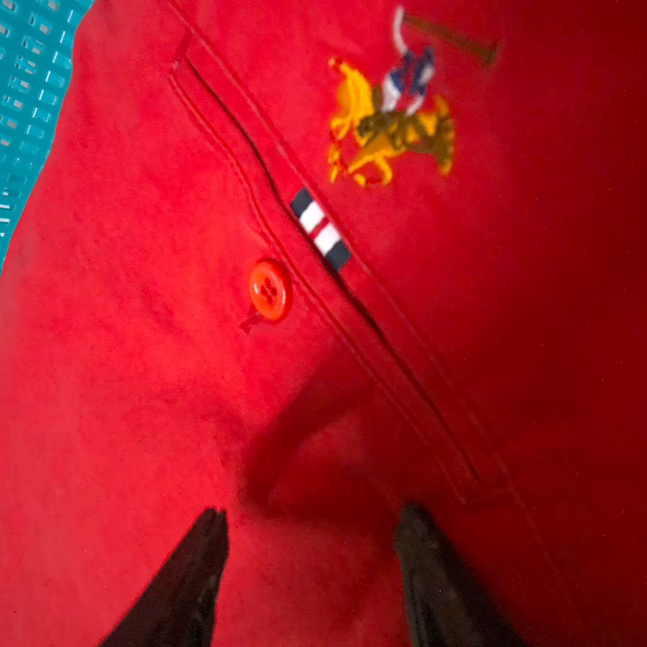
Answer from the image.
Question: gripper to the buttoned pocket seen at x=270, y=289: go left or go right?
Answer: left

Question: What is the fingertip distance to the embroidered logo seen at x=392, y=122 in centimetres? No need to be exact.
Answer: 9cm

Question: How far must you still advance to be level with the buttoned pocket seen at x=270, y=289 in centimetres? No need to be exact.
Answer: 3cm

